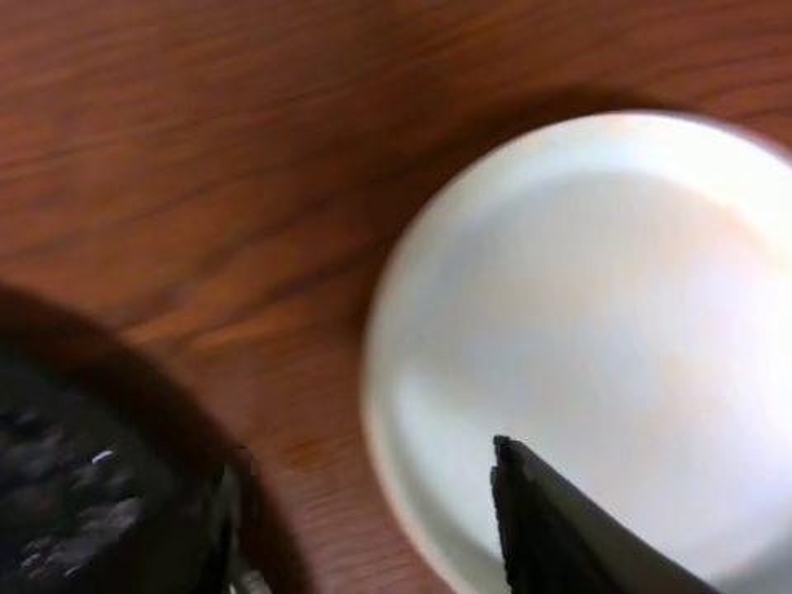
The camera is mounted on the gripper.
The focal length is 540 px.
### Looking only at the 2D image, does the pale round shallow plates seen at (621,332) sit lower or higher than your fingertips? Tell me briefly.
The pale round shallow plates seen at (621,332) is higher in the 2D image.

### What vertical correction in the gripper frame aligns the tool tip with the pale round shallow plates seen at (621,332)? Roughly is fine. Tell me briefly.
Shift 28 mm down.

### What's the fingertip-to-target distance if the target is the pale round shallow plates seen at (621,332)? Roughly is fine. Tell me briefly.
Looks like 154 mm.

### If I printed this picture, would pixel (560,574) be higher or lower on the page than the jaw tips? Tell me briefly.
In the picture, pixel (560,574) appears lower than the jaw tips.

